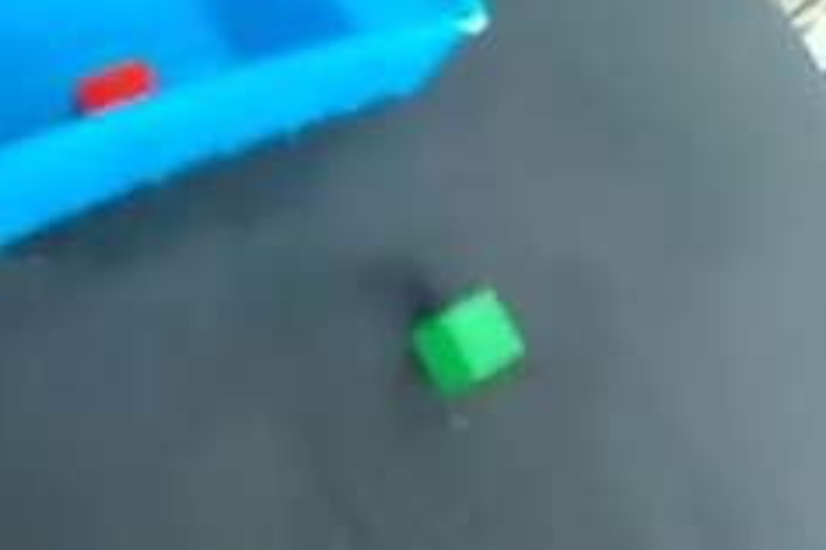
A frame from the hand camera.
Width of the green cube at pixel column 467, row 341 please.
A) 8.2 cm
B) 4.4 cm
B
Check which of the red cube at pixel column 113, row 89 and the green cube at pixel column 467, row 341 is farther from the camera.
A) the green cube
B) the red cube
A
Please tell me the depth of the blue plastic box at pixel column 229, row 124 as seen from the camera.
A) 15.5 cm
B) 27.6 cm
B
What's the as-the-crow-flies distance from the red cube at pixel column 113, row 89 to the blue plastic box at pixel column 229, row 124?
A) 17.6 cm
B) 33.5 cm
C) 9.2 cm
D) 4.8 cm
D
